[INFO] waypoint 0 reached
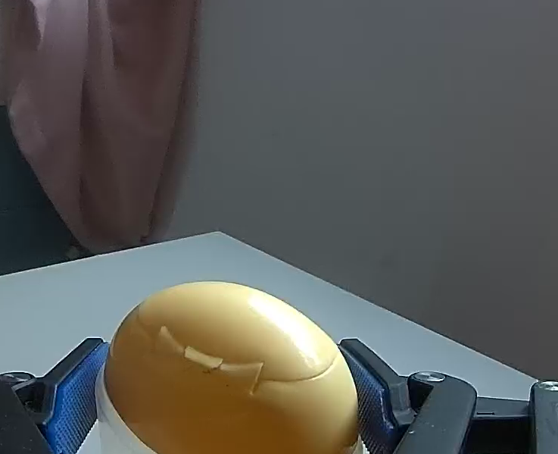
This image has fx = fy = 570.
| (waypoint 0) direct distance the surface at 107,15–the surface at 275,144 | 16.8 inches |
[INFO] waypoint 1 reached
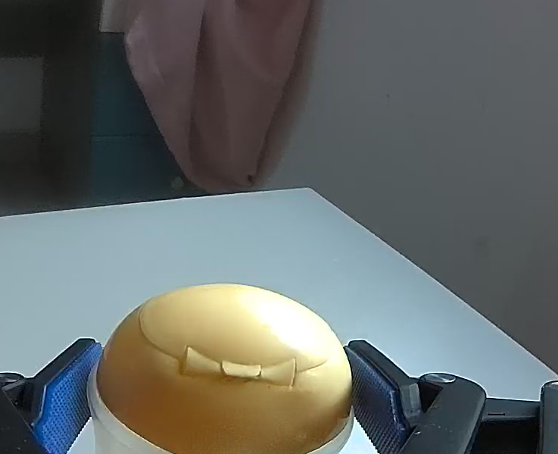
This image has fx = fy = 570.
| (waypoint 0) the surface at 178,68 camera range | 44.3 inches |
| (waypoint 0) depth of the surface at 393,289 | 35.5 inches |
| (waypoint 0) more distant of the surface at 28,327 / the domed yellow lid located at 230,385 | The surface at 28,327 |
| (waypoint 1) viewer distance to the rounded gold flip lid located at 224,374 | 4.3 inches |
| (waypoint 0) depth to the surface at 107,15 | 40.7 inches |
